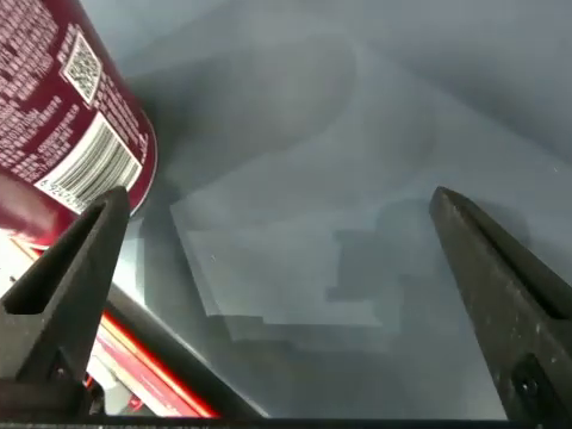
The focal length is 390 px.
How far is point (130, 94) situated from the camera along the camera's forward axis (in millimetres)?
124

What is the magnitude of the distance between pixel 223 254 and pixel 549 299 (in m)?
0.089

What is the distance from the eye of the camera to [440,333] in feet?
0.431

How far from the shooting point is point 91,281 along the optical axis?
9.3 cm

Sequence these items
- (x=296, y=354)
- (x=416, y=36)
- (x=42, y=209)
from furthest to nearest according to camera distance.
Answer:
(x=416, y=36) > (x=296, y=354) > (x=42, y=209)

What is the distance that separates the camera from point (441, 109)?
0.157 meters

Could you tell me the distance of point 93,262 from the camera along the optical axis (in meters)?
0.094

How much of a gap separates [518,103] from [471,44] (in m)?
0.031

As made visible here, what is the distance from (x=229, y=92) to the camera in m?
0.155

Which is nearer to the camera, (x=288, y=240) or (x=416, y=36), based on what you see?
(x=288, y=240)

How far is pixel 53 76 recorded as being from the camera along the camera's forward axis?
0.081 meters

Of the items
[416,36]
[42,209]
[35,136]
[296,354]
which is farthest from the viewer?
[416,36]

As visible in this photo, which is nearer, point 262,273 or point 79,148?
point 79,148

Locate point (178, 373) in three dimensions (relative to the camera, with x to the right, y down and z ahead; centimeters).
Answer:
(-3.5, 5.1, 12.4)

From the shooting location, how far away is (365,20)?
0.551 feet

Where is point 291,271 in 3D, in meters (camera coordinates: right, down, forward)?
(0.001, 0.019, 0.134)

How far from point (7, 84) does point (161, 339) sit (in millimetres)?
87

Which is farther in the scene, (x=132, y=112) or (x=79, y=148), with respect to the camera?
(x=132, y=112)

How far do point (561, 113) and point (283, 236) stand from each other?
4.58 inches

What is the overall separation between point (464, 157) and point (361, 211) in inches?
1.74

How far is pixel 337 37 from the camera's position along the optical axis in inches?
6.49

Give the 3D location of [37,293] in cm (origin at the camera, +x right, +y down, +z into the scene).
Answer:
(-5.4, 1.7, 8.0)

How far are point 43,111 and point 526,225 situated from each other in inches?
5.98
